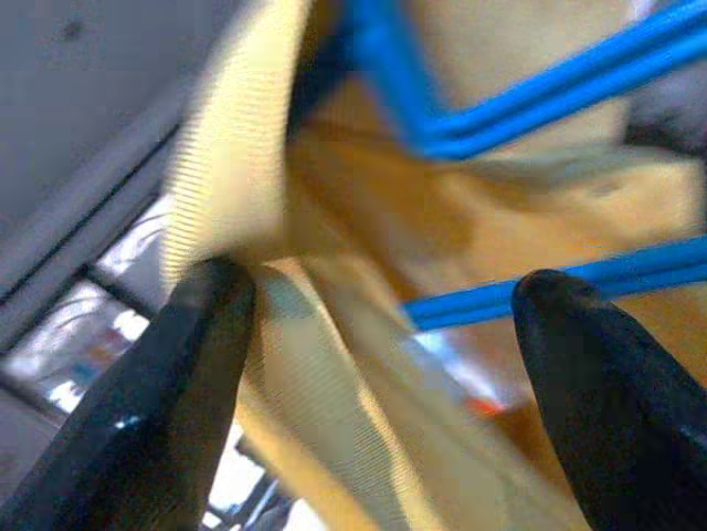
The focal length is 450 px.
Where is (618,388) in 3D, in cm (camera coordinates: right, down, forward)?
(3.8, 1.8, 6.3)

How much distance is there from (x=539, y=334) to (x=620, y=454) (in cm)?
2.8

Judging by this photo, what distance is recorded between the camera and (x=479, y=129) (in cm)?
9.6

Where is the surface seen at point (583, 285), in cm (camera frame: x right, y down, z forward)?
(4.5, 0.4, 8.7)

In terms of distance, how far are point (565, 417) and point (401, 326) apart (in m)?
0.050

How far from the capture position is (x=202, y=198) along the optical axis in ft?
0.290

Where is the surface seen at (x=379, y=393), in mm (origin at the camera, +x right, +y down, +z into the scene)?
(6, 30, 105)

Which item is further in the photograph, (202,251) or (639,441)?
(202,251)

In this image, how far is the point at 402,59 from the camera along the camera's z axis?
94 mm

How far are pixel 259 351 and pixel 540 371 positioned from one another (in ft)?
0.197

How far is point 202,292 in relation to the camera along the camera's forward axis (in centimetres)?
7.9

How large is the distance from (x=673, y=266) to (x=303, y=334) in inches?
3.36

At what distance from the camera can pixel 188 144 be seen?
8.9cm

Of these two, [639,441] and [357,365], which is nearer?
[639,441]

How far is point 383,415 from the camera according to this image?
103 mm

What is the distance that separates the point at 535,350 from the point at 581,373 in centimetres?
1.8

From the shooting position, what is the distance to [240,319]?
0.085 metres

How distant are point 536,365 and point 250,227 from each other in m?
0.065

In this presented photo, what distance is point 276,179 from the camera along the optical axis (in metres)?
0.090

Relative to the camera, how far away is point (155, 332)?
0.069 meters
